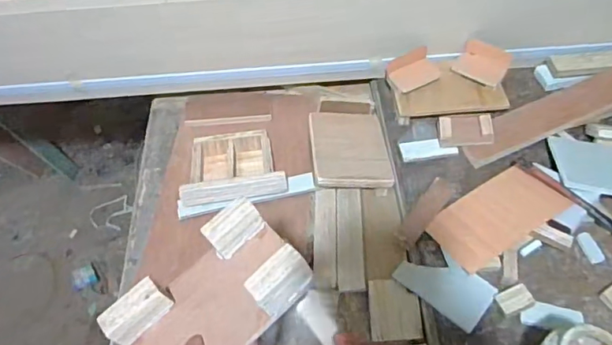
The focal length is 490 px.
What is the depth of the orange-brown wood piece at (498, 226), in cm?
70.5
